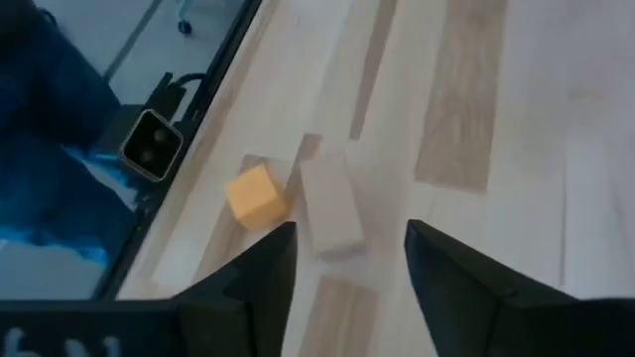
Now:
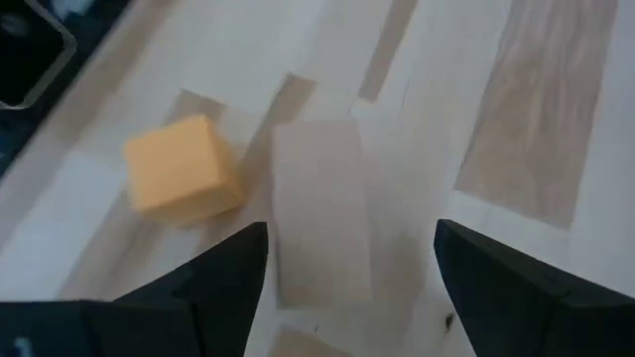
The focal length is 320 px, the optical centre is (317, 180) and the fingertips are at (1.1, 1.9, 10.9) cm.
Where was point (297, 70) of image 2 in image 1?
[309, 130]
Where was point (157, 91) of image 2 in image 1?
[231, 157]
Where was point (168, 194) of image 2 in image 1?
[250, 208]
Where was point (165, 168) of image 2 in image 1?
[246, 194]
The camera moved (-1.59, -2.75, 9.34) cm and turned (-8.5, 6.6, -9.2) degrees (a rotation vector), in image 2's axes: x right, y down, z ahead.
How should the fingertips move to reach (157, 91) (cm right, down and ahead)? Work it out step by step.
Match in image 1: (231, 157)
Lens distortion: small
Corrected for the turn = (231, 157) rotated by (8.5, -6.6, 9.2) degrees = (196, 89)
Disparity in x = 196 − 157 = 39 px
Pixels from centre = 196 − 317 = -121 px
Depth = (focal length × move right − pixels from centre × move ahead) ÷ disparity = (320 × (-1.59) − (-121) × 9.34) ÷ 39 = (-508.8 − (-1130.14)) ÷ 39 = 621.34 ÷ 39 = 15.9 cm
Right of the camera = (x − centre x) × depth ÷ focal length = (157 − 317) × 15.9 ÷ 320 = -8.0 cm
Down from the camera = (y − centre y) × depth ÷ focal length = (91 − 180) × 15.9 ÷ 320 = -4.4 cm
From the fingertips = (right, down, depth) − fingertips = (-8.0, -4.4, 15.9) − (1.1, 1.9, 10.9) = (-9.1, -6.3, 5.0) cm
Is that point where the fingertips would close? no
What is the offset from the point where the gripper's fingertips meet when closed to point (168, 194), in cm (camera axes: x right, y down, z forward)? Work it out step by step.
Match in image 1: (250, 208)
Lens distortion: small
Corrected for the turn = (250, 208) rotated by (8.5, -6.6, 9.2) degrees = (211, 146)
Disparity in y = 146 − 194 = -48 px
Pixels from centre = 146 − 180 = -34 px
Depth = (focal length × move down − pixels from centre × move ahead) ÷ disparity = (320 × (-2.75) − (-34) × 9.34) ÷ (-48) = (-880 − (-317.56)) ÷ (-48) = -562.44 ÷ (-48) = 11.7 cm
Right of the camera = (x − centre x) × depth ÷ focal length = (168 − 317) × 11.7 ÷ 320 = -5.4 cm
Down from the camera = (y − centre y) × depth ÷ focal length = (194 − 180) × 11.7 ÷ 320 = 0.5 cm
From the fingertips = (right, down, depth) − fingertips = (-5.4, 0.5, 11.7) − (1.1, 1.9, 10.9) = (-6.5, -1.4, 0.8) cm
Is that point where the fingertips would close? no
